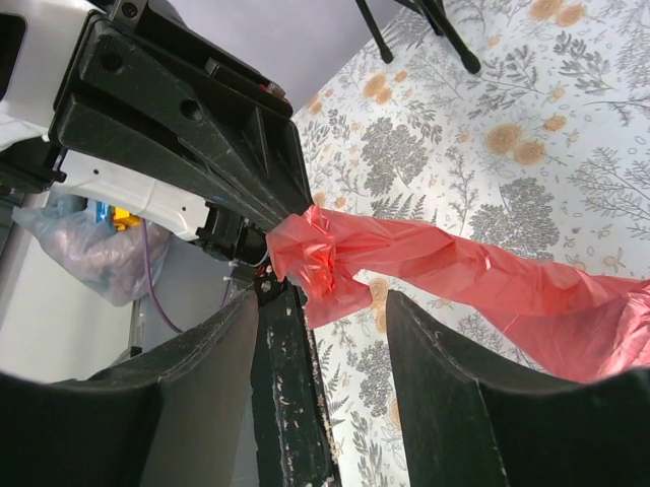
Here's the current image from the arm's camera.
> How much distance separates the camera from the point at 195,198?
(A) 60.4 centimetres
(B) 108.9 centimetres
A
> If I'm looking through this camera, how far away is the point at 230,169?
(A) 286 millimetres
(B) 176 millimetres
B
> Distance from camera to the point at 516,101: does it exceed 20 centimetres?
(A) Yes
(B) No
A
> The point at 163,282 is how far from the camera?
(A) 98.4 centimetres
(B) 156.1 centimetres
A
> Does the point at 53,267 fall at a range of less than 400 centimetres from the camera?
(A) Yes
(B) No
A
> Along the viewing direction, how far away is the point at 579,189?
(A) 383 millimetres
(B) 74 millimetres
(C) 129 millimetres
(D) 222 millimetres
A
